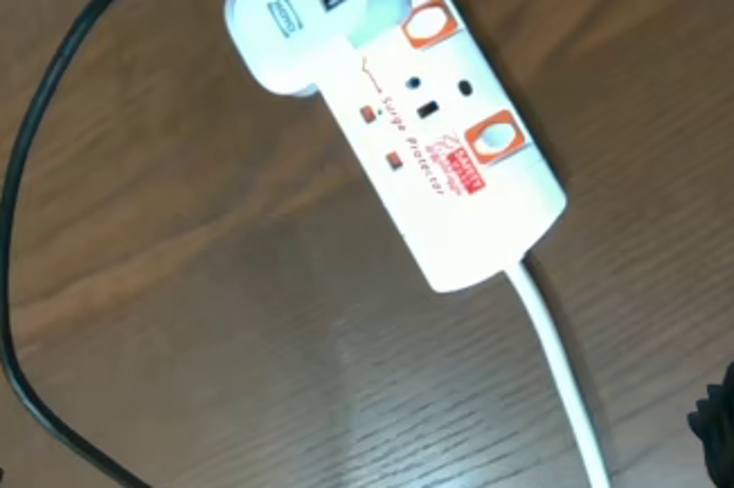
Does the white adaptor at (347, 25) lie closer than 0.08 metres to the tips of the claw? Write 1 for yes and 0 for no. 0
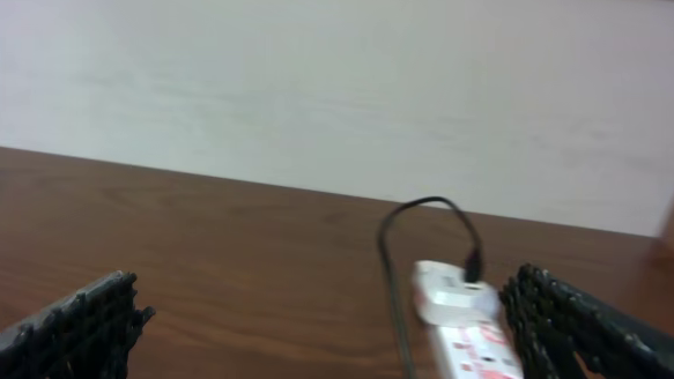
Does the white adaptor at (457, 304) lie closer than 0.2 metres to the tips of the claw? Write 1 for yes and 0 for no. 0
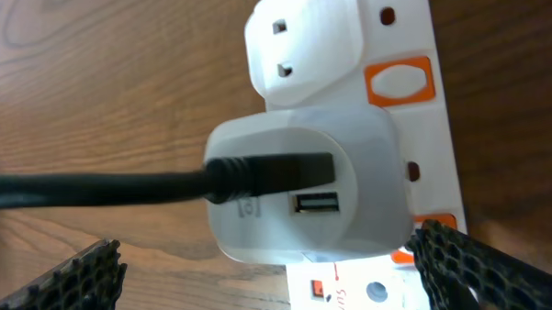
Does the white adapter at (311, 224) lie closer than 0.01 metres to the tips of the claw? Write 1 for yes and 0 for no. 0
